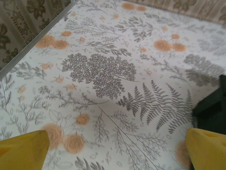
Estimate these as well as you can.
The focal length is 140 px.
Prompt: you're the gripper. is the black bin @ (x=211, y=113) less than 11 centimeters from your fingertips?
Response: no

